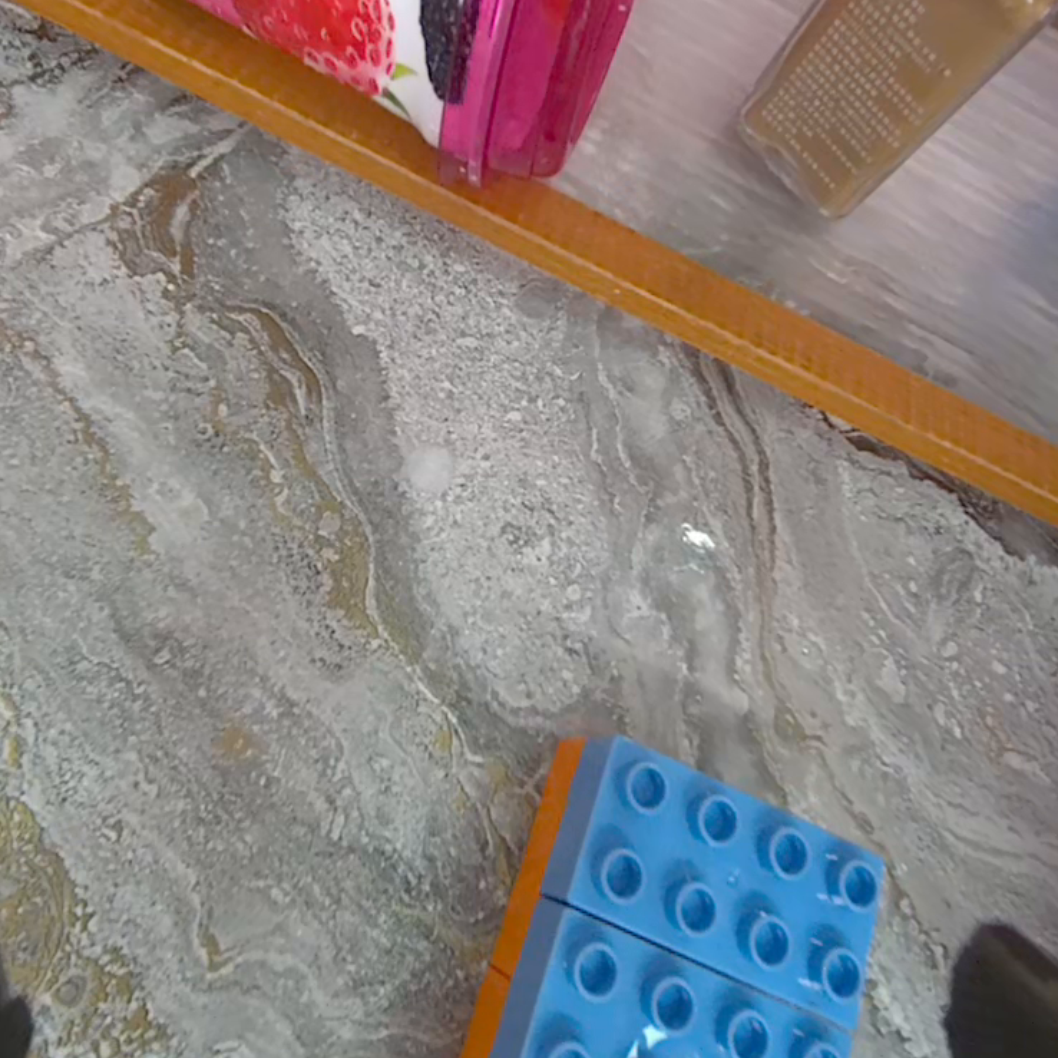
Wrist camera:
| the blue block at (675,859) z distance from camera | 19.0 centimetres |
